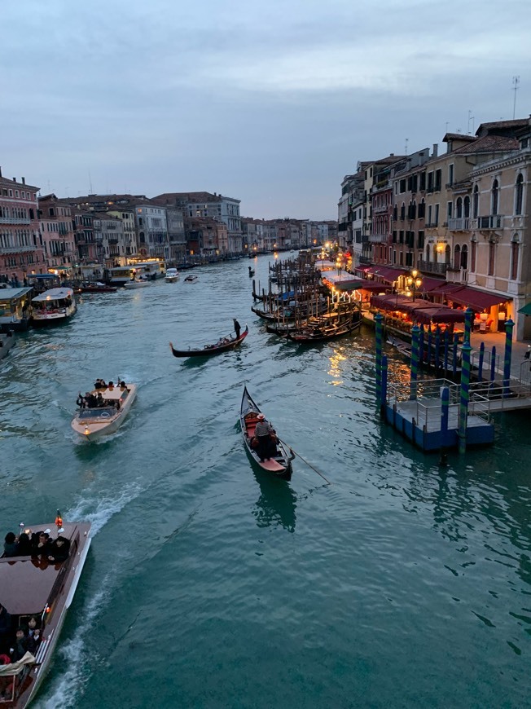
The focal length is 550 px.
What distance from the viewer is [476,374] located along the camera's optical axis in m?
20.7

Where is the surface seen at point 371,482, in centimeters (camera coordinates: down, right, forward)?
(347, 289, 1496)

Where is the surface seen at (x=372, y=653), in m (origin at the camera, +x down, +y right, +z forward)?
(5.01, 1.80, 9.23)

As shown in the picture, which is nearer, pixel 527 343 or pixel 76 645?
pixel 76 645

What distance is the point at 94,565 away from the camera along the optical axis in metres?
11.9

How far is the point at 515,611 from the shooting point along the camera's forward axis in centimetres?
1005

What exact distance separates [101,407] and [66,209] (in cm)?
6736

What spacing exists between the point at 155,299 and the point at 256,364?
1440 inches

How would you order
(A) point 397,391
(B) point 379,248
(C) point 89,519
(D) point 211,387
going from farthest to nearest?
(B) point 379,248
(D) point 211,387
(A) point 397,391
(C) point 89,519

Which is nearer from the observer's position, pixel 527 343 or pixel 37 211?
pixel 527 343

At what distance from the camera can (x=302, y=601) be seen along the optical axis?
1054cm

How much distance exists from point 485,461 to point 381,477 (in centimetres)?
311

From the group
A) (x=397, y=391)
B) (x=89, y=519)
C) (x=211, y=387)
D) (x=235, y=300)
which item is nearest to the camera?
(x=89, y=519)

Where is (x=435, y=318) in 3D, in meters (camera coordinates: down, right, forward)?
(-1.58, 7.42, 24.03)

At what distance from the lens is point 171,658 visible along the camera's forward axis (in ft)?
30.8

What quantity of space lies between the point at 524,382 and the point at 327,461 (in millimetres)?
7259

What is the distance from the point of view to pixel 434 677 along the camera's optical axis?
8703 mm

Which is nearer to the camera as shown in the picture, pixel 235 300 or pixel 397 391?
pixel 397 391

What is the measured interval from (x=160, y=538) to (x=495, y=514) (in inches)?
312

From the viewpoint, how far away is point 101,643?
973 cm

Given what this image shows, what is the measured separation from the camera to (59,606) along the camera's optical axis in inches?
389

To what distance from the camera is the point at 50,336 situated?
4044 cm

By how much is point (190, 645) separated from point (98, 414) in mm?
10870
